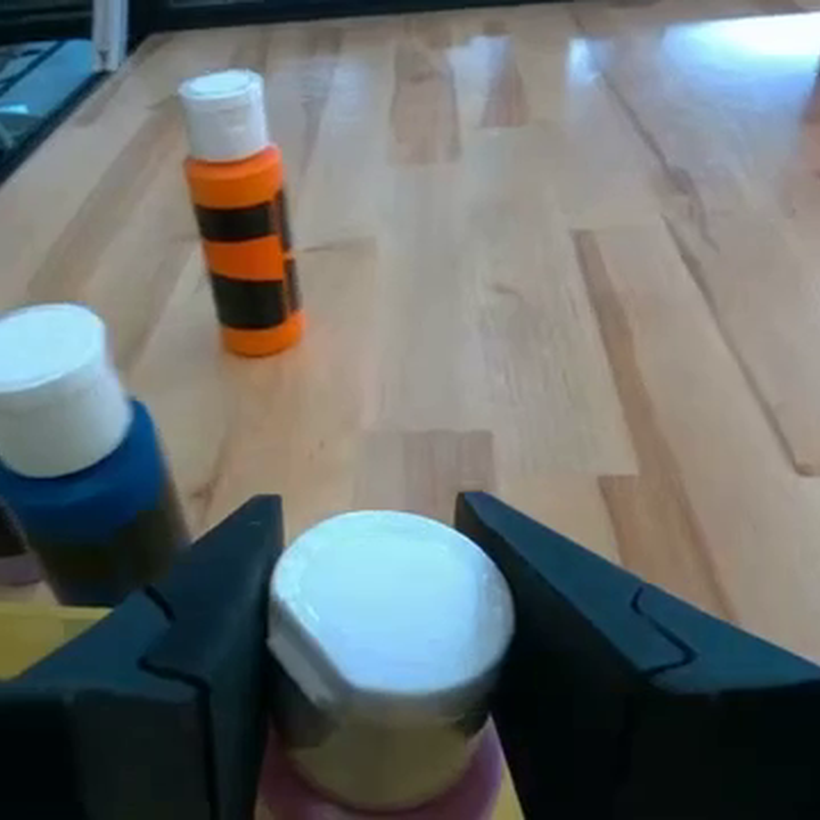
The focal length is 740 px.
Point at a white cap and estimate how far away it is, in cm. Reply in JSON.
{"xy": [42, 390], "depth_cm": 12.5}
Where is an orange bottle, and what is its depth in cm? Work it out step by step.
Position in the image: (235, 162)
Edges: (213, 73), (274, 351)
Size in the image = sqrt((274 - 213)^2 + (351 - 73)^2) = 285 px
Real size ≈ 10.0 cm
Depth = focal length * real size / size in the image = 740 * 10.0 / 285 = 26.0 cm
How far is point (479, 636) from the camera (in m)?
0.079
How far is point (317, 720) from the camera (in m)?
0.077
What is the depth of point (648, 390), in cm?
25.3
